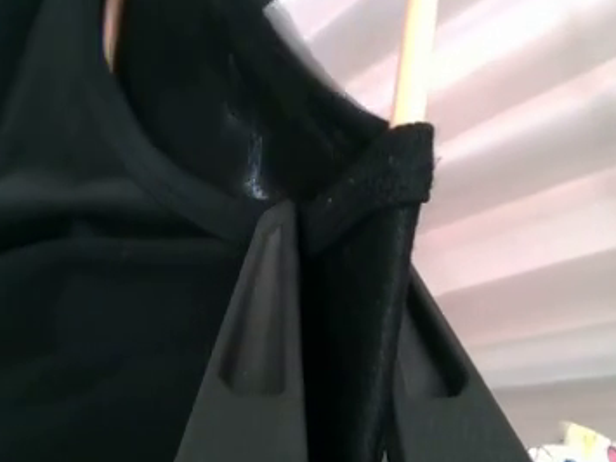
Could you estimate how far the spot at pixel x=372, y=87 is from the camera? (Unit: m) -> The distance from the camera to the spot at pixel x=372, y=87 is 1.336 metres.
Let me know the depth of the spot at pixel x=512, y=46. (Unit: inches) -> The range from the camera to the spot at pixel x=512, y=46 is 42.8 inches.
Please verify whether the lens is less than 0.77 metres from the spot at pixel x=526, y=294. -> No
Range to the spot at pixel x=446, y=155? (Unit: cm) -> The spot at pixel x=446, y=155 sits 119.9 centimetres from the camera.
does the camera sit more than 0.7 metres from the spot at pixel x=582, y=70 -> Yes
